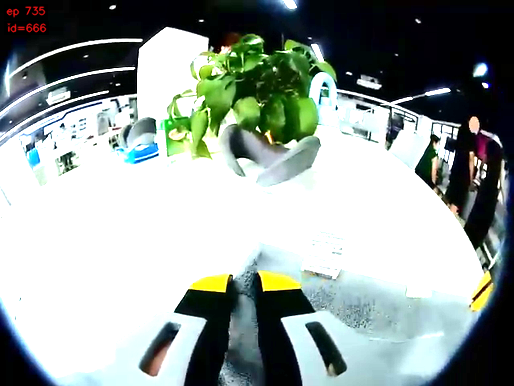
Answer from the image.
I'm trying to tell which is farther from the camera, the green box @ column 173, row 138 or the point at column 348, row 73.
the point at column 348, row 73
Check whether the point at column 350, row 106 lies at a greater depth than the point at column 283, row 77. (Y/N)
Y
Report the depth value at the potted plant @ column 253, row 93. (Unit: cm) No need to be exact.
26 centimetres
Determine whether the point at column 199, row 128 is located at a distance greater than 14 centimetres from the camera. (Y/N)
Y
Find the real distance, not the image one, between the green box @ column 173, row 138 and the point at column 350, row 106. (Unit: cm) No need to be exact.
632 centimetres
